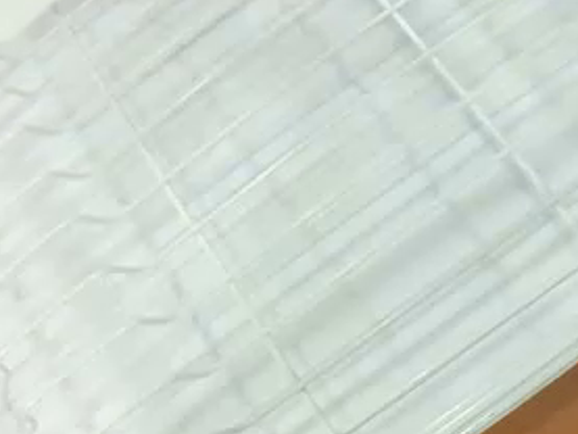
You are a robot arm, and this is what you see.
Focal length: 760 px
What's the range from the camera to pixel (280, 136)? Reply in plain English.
Pixel (280, 136) sits 31.5 centimetres from the camera.
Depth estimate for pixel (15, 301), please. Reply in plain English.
The distance between the lens and pixel (15, 301) is 32.9 centimetres.
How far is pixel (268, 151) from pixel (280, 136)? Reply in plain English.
The actual distance between pixel (268, 151) and pixel (280, 136) is close to 0.8 centimetres.
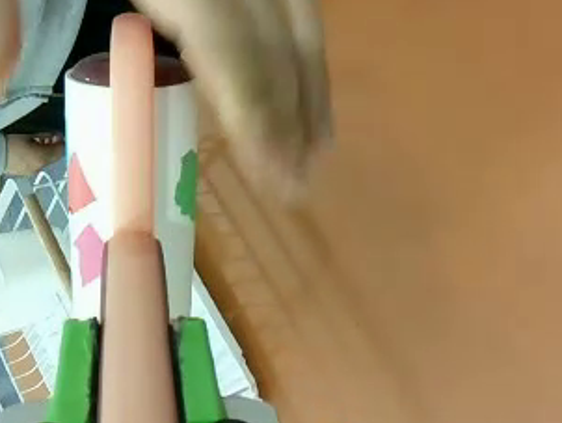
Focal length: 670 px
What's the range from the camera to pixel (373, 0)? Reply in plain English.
Pixel (373, 0) sits 46.7 centimetres from the camera.
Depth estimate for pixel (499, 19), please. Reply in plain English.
The distance between the lens and pixel (499, 19) is 40.4 centimetres.
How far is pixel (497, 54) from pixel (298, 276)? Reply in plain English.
The actual distance between pixel (497, 54) and pixel (298, 276) is close to 25.8 centimetres.
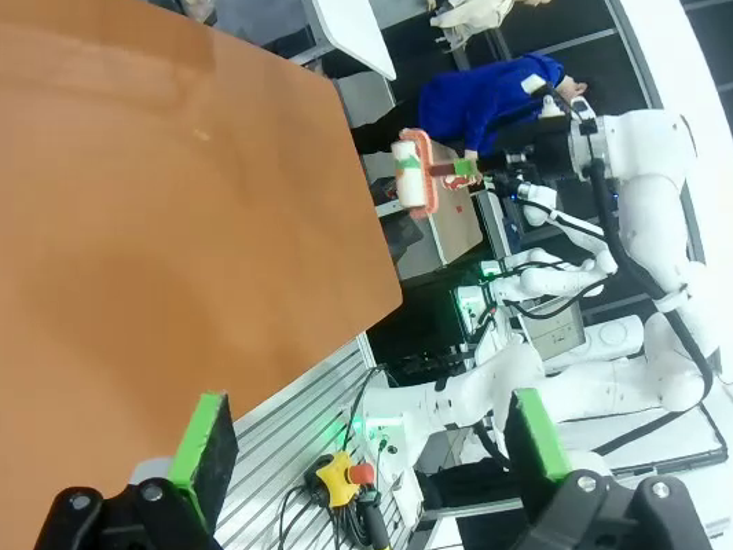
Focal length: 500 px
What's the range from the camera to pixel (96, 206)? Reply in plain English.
Pixel (96, 206) sits 45.4 centimetres from the camera.
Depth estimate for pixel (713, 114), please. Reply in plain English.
The distance between the lens and pixel (713, 114) is 290.0 centimetres.
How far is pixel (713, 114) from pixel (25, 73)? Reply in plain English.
The actual distance between pixel (713, 114) and pixel (25, 73) is close to 394.5 centimetres.
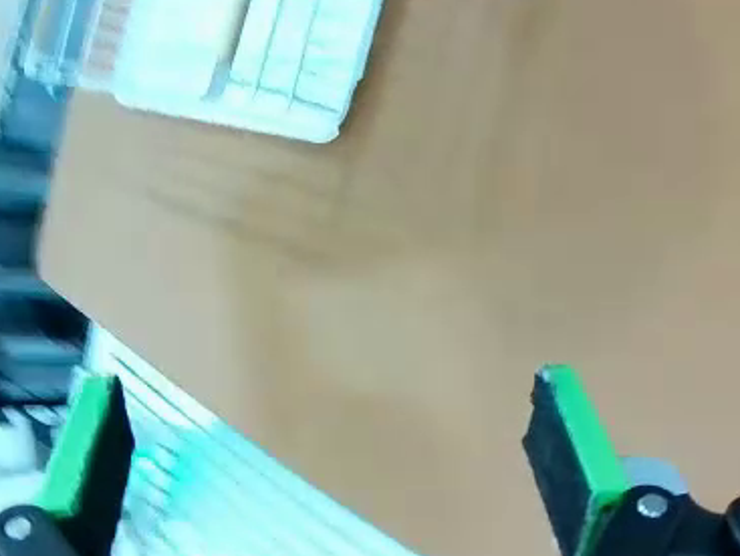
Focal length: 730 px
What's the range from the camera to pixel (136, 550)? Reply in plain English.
Pixel (136, 550) sits 90.3 centimetres from the camera.
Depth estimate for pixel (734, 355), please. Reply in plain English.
The distance between the lens and pixel (734, 355) is 38.3 centimetres.
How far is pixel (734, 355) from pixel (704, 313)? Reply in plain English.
The actual distance between pixel (734, 355) and pixel (704, 313) is close to 3.1 centimetres.
